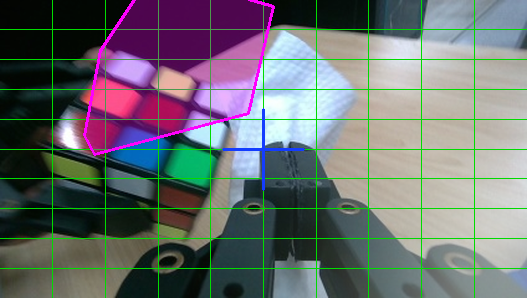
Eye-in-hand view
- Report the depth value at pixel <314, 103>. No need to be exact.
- 14 cm
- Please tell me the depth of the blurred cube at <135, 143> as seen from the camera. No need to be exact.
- 12 cm
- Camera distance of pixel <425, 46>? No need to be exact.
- 41 cm
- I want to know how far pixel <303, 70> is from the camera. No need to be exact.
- 15 cm
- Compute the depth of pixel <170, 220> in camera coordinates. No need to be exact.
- 13 cm
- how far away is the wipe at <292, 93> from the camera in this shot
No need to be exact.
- 14 cm
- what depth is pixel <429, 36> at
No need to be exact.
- 184 cm
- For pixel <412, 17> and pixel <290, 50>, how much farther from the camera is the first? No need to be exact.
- 141 cm
